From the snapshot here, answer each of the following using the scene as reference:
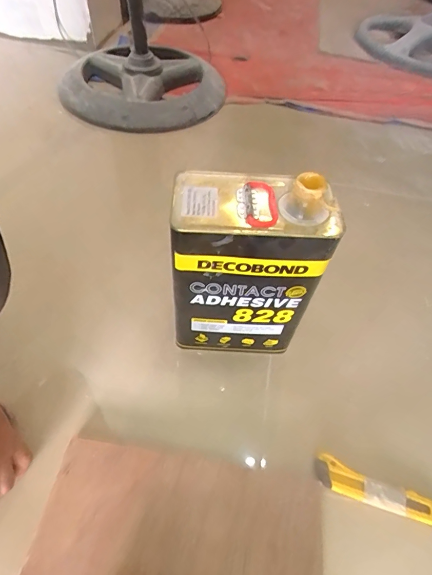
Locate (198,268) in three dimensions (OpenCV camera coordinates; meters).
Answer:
(-0.018, -0.020, 0.373)

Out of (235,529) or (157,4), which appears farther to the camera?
(157,4)

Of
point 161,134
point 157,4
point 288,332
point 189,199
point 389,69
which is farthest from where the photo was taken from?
point 157,4

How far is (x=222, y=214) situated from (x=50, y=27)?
100.9 cm

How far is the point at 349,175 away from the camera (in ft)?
3.015

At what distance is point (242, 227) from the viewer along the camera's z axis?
0.340 m

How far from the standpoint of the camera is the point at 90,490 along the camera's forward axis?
1.302 ft

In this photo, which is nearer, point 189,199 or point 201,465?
point 189,199

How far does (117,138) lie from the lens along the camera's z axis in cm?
84.7

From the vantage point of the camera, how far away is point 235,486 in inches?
16.14

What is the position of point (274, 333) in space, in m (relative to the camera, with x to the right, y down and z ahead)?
(0.076, 0.061, 0.476)

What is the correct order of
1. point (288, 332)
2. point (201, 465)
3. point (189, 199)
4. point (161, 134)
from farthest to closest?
point (161, 134) → point (288, 332) → point (201, 465) → point (189, 199)

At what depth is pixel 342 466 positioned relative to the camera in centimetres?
43.7

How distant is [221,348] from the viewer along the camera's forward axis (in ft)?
1.674

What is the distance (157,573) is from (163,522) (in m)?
0.042

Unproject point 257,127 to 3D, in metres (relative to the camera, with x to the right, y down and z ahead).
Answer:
(0.127, -0.486, 1.106)

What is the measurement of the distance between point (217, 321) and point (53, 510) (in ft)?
0.882

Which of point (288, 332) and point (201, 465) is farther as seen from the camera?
point (288, 332)

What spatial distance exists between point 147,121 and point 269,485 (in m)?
0.759

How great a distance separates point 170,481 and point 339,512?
19.7 centimetres

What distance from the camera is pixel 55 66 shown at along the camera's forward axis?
1022 millimetres

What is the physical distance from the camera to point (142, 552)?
367 mm

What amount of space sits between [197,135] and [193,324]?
20.47 inches
